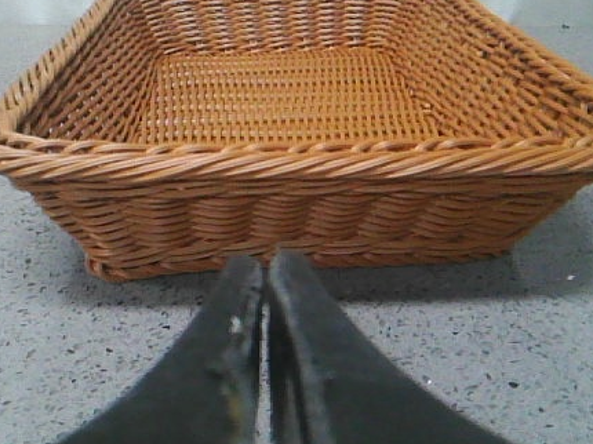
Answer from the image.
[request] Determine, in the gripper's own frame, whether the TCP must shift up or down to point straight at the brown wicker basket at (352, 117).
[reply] You'd move down.
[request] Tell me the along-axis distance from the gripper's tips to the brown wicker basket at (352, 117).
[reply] Approximately 279 millimetres.
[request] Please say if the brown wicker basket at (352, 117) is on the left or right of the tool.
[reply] The answer is right.
